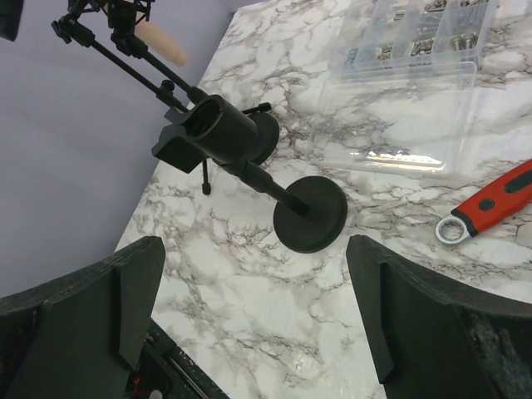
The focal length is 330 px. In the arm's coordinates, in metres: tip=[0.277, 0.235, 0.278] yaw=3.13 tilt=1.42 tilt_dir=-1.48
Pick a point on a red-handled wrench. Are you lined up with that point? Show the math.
Red-handled wrench: at (490, 204)
Where the gripper would land, going straight down: (407, 320)
Gap right in the picture ~ 0.105 m
Gap up in the picture ~ 0.095 m
Picture right, in the arm's axes = (cos(yaw), sin(yaw)) = (cos(3.13), sin(3.13)) = (-1.000, 0.012)
Picture up, in the arm's axes = (-sin(yaw), cos(yaw)) = (-0.012, -1.000)
Move = gap right * picture right + gap up * picture up = 0.105 * (-1.000, 0.012) + 0.095 * (-0.012, -1.000) = (-0.106, -0.094) m
Goal = tip + move = (0.277, 0.235) + (-0.106, -0.094) = (0.171, 0.141) m
Length of the move = sqrt((-0.106)**2 + (-0.094)**2) = 0.142 m
Lined up (within 0.02 m)? 0.142 >= 0.02, so no
